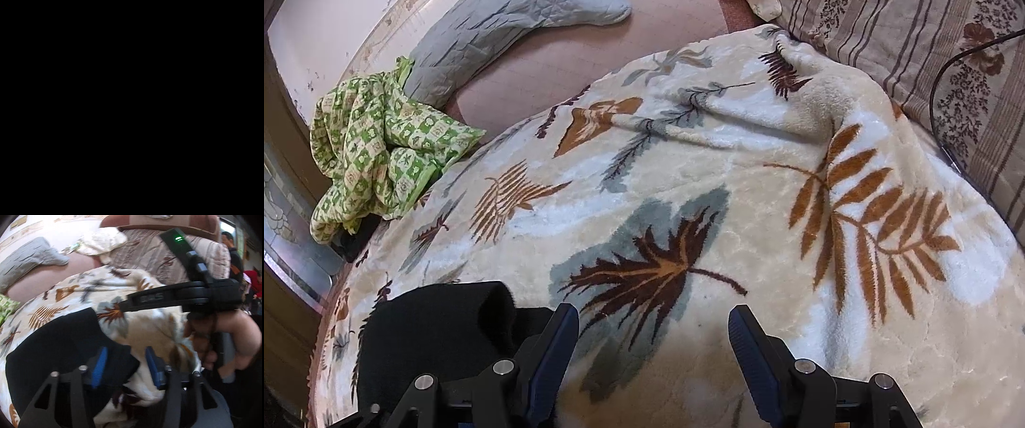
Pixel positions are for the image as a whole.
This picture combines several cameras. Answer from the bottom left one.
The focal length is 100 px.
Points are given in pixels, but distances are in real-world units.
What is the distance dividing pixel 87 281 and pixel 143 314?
12.38 inches

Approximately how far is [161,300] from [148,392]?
0.427 feet

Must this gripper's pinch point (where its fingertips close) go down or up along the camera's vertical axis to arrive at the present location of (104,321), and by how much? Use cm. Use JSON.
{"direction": "up", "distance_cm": 3.5}

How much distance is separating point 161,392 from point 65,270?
0.712m

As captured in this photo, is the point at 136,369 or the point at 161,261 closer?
the point at 136,369

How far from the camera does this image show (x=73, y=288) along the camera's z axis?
14.03 inches

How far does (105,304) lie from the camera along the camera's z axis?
0.286m

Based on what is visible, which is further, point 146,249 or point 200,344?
point 146,249

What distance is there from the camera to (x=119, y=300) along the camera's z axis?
0.973ft

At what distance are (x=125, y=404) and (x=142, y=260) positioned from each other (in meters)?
0.577

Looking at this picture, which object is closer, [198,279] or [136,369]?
[198,279]

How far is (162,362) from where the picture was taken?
0.085m

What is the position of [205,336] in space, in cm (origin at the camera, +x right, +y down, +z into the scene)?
(9.3, 1.6, 9.1)

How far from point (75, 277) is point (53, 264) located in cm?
18.2

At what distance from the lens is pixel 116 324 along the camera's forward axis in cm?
22.2

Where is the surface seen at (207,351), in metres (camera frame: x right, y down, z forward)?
(0.101, 0.036, 0.091)

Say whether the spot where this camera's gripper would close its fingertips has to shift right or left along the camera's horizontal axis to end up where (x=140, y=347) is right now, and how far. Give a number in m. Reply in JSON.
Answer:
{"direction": "right", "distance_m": 0.027}

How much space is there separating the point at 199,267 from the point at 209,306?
1.53 inches

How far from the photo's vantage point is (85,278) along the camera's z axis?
1.428ft

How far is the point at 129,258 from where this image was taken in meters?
0.520

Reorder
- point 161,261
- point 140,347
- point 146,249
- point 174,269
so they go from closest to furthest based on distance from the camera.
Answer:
point 140,347, point 174,269, point 161,261, point 146,249

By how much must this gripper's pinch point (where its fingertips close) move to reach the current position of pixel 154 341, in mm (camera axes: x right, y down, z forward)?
(56, 3, 57)

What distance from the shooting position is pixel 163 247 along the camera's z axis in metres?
0.376

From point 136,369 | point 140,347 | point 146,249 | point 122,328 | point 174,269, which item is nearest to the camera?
point 136,369

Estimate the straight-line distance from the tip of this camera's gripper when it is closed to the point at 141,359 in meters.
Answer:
0.048

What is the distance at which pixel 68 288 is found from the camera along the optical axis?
1.180ft

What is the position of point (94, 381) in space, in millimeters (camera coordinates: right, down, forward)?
(-25, 48, 68)
